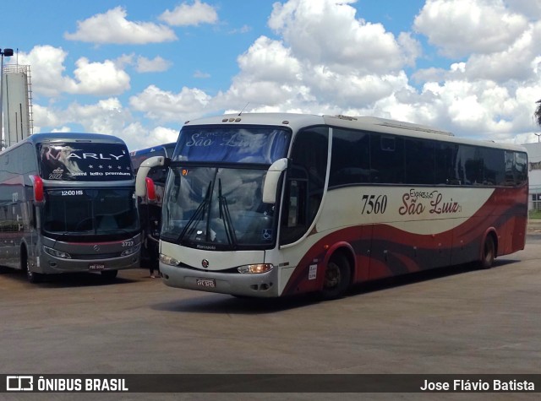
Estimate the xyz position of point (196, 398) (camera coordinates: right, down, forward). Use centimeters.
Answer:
(-70, 187, 783)

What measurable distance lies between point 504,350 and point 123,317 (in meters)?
6.40

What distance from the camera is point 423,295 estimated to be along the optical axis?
54.4 feet

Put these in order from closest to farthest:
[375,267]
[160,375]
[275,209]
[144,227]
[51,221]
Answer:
1. [160,375]
2. [275,209]
3. [375,267]
4. [51,221]
5. [144,227]

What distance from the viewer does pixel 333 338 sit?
11258 mm

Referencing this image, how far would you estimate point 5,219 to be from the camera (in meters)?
24.5

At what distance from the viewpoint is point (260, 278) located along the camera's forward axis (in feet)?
44.6

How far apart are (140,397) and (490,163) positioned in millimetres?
16318

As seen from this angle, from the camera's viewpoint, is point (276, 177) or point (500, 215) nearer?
point (276, 177)

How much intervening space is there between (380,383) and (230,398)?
162 centimetres

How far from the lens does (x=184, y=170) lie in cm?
1462

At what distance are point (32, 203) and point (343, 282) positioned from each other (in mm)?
8707

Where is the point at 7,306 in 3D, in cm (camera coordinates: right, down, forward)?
(-524, 212, 1648)

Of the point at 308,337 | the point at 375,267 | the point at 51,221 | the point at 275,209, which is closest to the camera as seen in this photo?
the point at 308,337

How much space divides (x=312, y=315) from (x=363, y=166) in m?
3.93

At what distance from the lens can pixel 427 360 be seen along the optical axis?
9.64 m

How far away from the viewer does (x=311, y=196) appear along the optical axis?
14.8 m

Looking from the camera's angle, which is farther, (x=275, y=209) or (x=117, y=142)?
(x=117, y=142)

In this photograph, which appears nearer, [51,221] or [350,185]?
[350,185]

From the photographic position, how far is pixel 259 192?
1377cm

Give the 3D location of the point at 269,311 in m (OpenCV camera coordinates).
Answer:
(-0.02, 1.93, 14.48)

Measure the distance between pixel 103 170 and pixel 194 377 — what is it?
12.9 m

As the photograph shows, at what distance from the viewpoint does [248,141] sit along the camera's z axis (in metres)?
14.4
